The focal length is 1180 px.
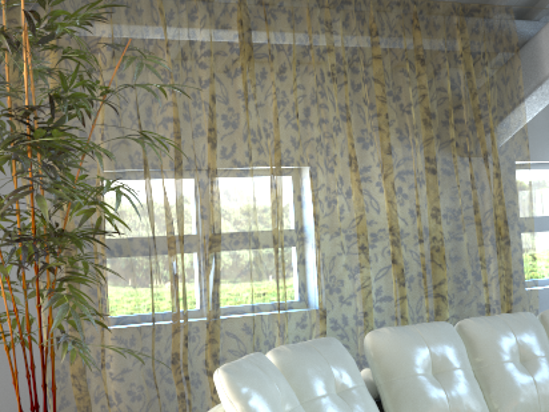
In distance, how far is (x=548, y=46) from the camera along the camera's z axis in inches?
304

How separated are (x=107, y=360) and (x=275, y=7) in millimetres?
3807

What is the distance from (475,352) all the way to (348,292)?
6.40 meters

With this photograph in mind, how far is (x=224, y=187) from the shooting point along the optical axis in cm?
1161

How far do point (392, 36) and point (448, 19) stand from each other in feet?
2.19

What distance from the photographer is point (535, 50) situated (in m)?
7.82

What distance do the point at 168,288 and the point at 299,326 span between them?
129 centimetres

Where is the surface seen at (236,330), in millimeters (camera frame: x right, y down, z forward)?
(-360, 1145, 11202)

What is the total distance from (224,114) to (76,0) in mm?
1847

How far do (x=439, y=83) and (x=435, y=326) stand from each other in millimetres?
8044

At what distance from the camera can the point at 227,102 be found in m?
11.7

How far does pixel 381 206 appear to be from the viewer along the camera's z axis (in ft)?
39.2

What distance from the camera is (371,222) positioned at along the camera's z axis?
11.9 metres

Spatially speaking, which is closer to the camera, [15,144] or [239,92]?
[15,144]

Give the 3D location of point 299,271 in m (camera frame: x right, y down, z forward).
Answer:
(0.22, 0.59, 11.06)

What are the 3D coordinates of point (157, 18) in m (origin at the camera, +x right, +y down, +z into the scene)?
(-1.14, -1.84, 11.41)

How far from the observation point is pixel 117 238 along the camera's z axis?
36.5 feet

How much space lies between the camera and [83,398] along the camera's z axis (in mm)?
15464

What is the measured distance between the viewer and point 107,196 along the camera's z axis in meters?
11.3
